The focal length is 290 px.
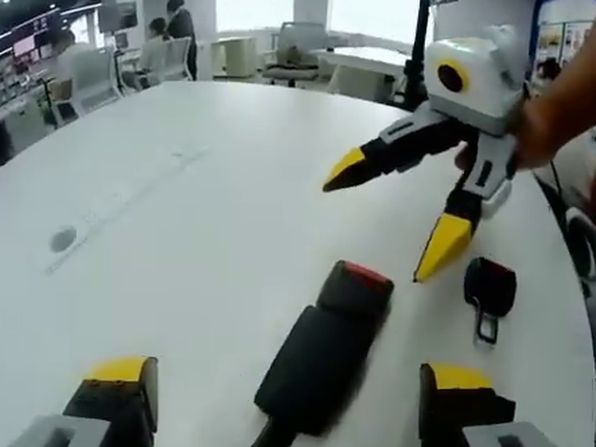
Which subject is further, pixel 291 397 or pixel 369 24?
pixel 369 24

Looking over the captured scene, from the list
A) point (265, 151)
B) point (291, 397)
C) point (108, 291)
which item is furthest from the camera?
point (265, 151)

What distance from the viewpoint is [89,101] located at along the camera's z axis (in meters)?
1.443

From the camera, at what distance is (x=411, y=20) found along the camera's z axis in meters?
3.174

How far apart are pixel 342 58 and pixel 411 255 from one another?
6.484 ft

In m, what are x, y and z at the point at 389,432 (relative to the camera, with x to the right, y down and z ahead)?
(0.061, 0.133, 0.142)

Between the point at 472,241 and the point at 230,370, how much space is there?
29.0cm

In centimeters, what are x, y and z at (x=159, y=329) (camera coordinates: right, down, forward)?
(-10.6, 8.1, 19.1)

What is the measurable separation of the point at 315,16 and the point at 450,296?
482.6cm

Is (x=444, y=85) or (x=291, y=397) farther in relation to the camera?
(x=444, y=85)

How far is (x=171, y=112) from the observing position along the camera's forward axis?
1.977ft

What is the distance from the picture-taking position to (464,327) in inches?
8.06

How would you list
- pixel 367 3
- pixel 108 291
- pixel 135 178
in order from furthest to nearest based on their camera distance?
pixel 367 3 → pixel 135 178 → pixel 108 291

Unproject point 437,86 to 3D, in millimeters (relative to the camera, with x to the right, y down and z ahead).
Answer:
(114, -110, 193)

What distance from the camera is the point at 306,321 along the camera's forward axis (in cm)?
18.0

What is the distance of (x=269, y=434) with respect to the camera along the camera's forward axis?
137 mm

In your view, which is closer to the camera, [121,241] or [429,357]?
[429,357]

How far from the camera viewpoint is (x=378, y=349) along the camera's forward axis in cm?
19.2

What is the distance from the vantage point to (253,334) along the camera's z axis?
0.646 feet

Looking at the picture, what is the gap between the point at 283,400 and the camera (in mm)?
139

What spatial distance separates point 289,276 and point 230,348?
8.2 centimetres

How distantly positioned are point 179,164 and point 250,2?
16.906ft

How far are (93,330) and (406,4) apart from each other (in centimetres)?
469.8
